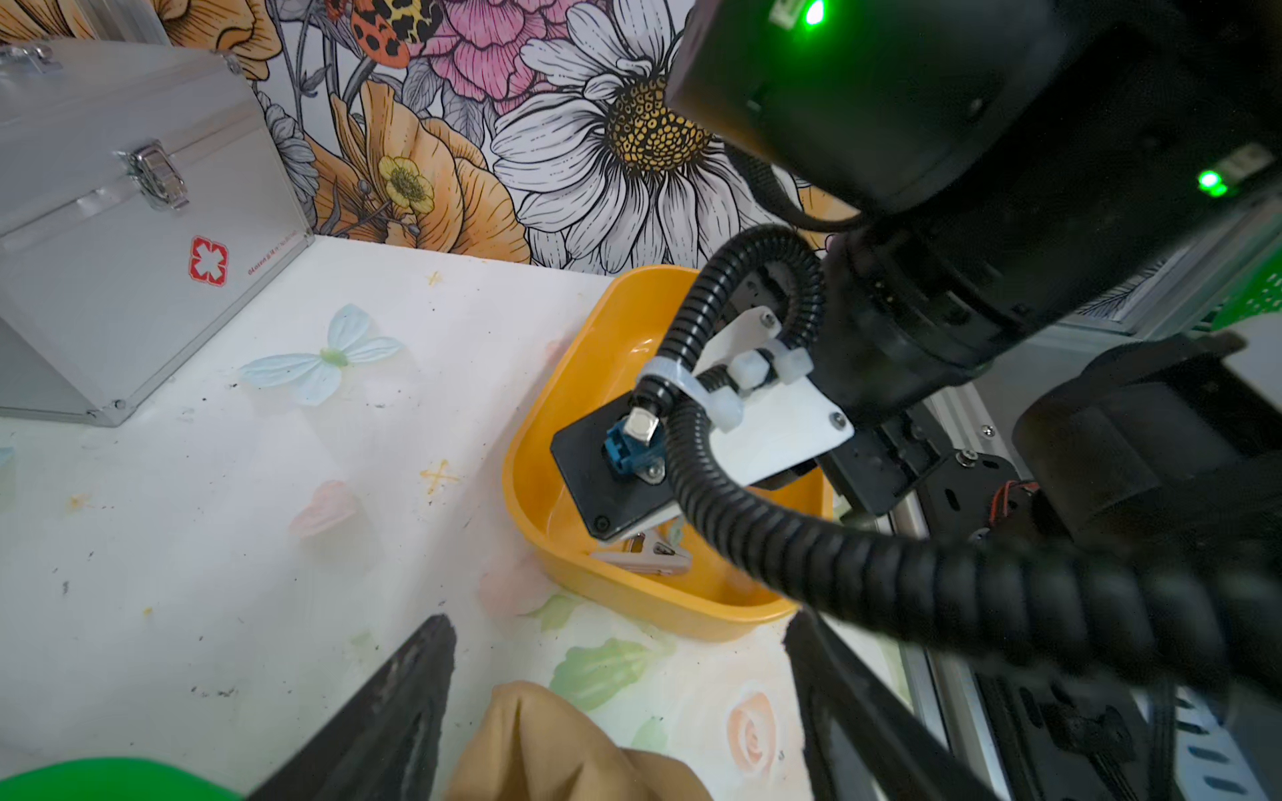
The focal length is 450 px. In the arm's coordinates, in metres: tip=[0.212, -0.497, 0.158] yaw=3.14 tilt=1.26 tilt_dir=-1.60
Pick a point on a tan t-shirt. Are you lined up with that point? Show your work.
Tan t-shirt: pixel (555, 749)
Spot straight below the gripper: (608, 763)
Error right in the image ≈ -0.016 m
Error up in the image ≈ -0.013 m (as if seen from straight overhead; perspective puts the point's pixel above the landing spot)
Image right, in the arm's axes = (cos(yaw), sin(yaw)) = (cos(3.14), sin(3.14)) = (-1.000, 0.002)
Image up, in the arm's axes = (-sin(yaw), cos(yaw)) = (-0.002, -1.000)
Move = error right × image right + error up × image up = -0.016 × (-1.000, 0.002) + (-0.013) × (-0.002, -1.000) = (0.016, 0.013) m
Goal = tip + move = (0.212, -0.497) + (0.016, 0.013) = (0.228, -0.484) m
Length of the move = √(0.016² + 0.013²) = 0.021 m
Lined up (within 0.02 m)? 0.021 ≥ 0.02, so no
